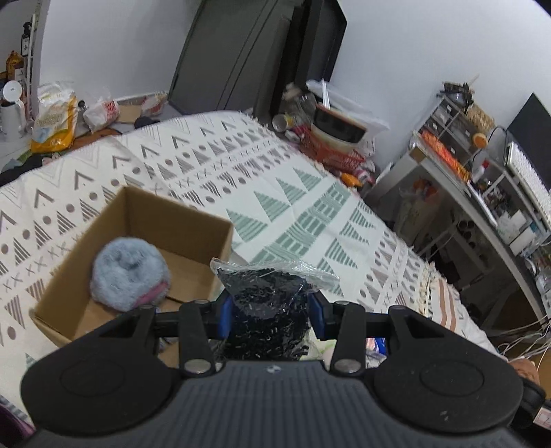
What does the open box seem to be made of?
It seems to be made of cardboard.
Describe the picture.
A black gripper is near a dark item in clear plastic, beside an open cardboard box on a patterned cloth, with cluttered surfaces behind.
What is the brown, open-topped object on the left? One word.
Box
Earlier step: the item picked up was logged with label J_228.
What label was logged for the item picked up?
The logged label was J_228.
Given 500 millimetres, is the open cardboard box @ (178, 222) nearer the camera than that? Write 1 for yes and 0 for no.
1
